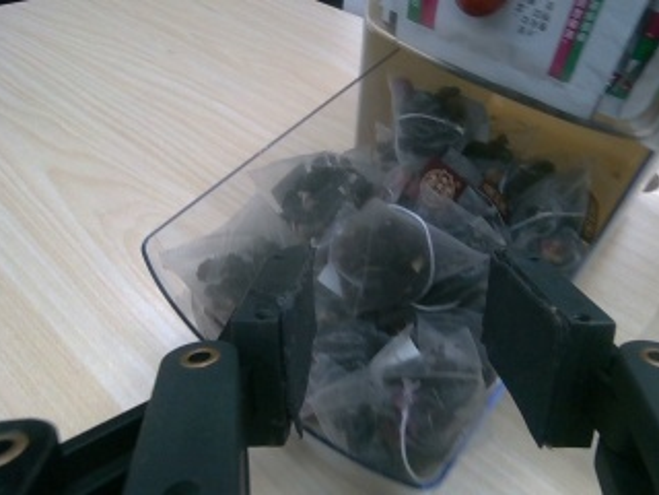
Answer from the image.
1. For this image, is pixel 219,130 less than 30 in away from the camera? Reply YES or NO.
YES.
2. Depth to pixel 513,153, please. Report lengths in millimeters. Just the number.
190
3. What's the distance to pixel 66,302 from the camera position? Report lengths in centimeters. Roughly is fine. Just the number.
21
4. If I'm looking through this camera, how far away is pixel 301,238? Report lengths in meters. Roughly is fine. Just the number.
0.19
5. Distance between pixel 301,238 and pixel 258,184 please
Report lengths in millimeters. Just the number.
28
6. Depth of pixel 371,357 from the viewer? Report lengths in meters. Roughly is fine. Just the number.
0.14
